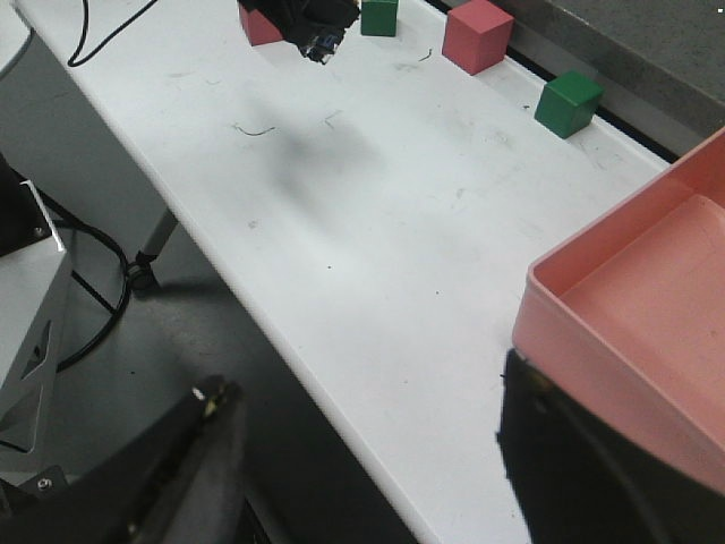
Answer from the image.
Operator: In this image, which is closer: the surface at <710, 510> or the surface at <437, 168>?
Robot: surface at <710, 510>
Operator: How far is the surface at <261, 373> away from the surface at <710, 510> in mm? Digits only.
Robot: 1272
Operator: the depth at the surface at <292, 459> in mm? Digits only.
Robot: 1173
